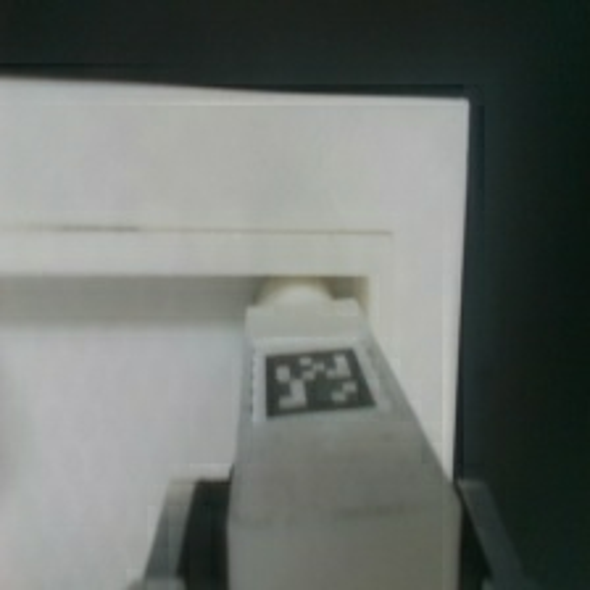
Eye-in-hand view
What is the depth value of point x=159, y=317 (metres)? 0.139
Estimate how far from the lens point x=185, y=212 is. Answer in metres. 0.111
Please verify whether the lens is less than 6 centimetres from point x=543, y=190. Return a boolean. False
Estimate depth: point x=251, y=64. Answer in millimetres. 134
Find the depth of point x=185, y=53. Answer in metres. 0.132
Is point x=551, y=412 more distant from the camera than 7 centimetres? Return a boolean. True
